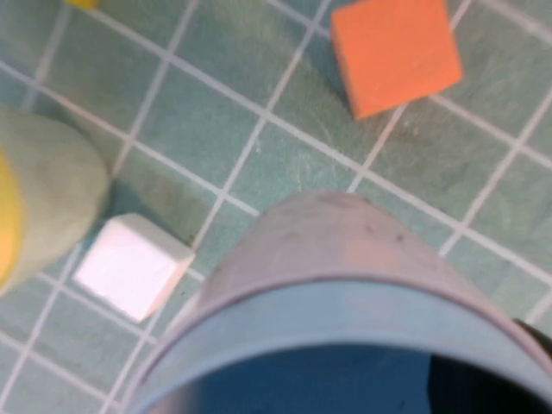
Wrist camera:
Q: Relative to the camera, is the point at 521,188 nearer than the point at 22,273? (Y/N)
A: N
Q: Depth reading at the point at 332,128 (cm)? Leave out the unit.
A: 22
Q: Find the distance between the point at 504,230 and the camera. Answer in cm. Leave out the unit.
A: 22
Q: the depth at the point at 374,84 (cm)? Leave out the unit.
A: 18
